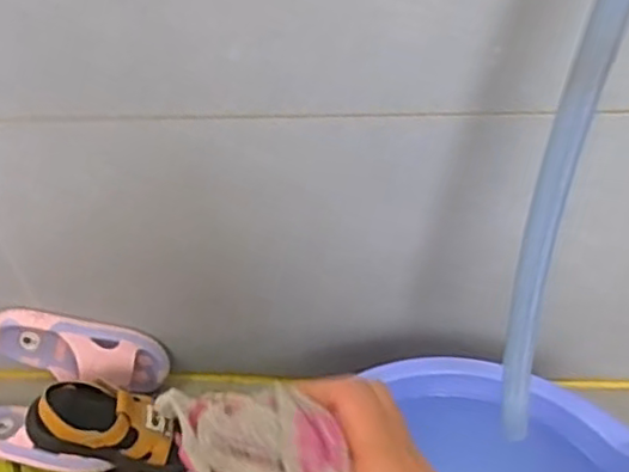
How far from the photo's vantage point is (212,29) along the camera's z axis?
1.692 feet

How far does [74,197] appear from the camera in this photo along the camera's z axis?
65.8 cm

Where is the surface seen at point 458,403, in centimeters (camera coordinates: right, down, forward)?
(14.1, 16.7, 76.2)

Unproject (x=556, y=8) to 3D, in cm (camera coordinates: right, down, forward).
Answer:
(15.4, -14.4, 51.4)

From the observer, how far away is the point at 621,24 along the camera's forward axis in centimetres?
40.8

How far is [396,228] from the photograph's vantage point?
2.215 ft

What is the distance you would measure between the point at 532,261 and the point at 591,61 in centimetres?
13.4

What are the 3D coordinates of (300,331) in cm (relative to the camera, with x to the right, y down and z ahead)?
(-1.6, 10.1, 79.7)

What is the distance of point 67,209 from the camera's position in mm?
667

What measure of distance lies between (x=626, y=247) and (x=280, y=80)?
343mm

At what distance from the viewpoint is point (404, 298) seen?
75.1 centimetres

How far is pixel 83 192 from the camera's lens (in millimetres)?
654

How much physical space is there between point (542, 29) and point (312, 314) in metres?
0.366

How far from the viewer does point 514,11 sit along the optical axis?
0.512 meters

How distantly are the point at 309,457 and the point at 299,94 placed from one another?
35.3 cm

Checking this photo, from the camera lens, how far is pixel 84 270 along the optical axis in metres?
0.723
